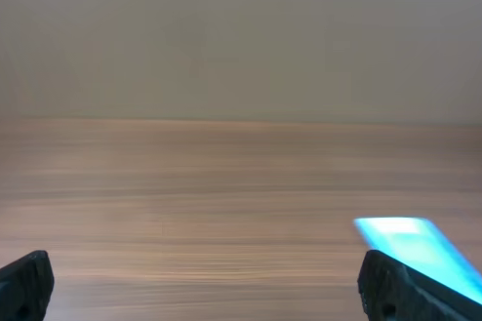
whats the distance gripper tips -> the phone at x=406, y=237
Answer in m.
0.33 m

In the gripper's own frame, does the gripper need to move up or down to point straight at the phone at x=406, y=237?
down

